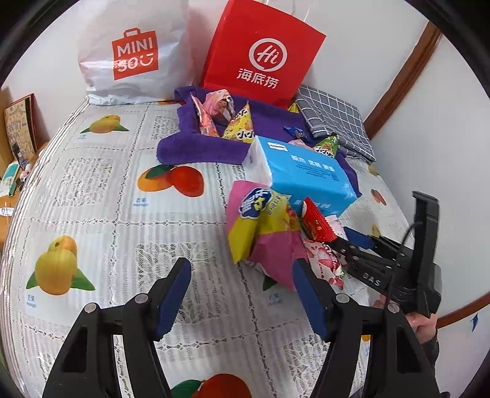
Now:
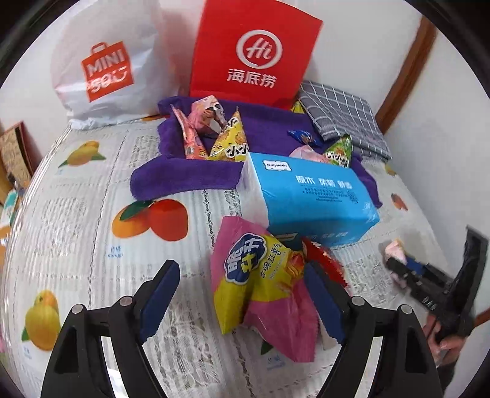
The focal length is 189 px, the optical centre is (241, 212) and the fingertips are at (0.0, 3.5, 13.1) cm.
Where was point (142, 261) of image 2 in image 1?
[166, 210]
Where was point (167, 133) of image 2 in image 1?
[188, 114]
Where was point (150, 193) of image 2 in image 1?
[174, 159]
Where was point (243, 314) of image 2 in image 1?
[253, 247]
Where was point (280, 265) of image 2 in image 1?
[282, 208]
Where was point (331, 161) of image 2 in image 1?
[319, 153]
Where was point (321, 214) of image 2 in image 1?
[310, 183]
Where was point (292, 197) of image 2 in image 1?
[289, 168]
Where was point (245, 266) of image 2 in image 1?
[257, 206]
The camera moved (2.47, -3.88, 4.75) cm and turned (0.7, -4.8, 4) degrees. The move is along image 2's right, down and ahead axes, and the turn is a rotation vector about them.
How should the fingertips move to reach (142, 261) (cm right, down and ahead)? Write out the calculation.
Same point in image 1: (166, 210)
Lens distortion: too large to triangulate
Estimated depth ≈ 14.8 cm
Right of the camera ≈ -8.8 cm
Down from the camera ≈ 4.4 cm
From the fingertips = (right, down, depth) - fingertips = (-8.8, 4.4, 14.8) - (0.0, 3.5, 13.1) = (-8.8, 0.9, 1.7) cm
Between the fingers? no
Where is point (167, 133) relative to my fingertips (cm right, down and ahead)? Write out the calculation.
Same point in image 1: (188, 114)
Lens distortion: significant, but it mostly cancels in the depth
Without the rotation = (188, 114) rotated by (-0.7, 4.8, -4) degrees = (199, 122)
Disparity in x = 199 - 167 = 32 px
Pixels from centre = 199 - 241 = -42 px
Depth = (focal length * move right - pixels from centre * move ahead) / disparity = (189 * 2.47 - (-42) * 4.75) / 32 = (466.83 - (-199.5)) / 32 = 666.33 / 32 = 20.8 cm
Right of the camera ≈ -9.3 cm
Down from the camera ≈ -9.9 cm
From the fingertips = (right, down, depth) - fingertips = (-9.3, -9.9, 20.8) - (0.0, 3.5, 13.1) = (-9.3, -13.4, 7.7) cm
Between the fingers? no
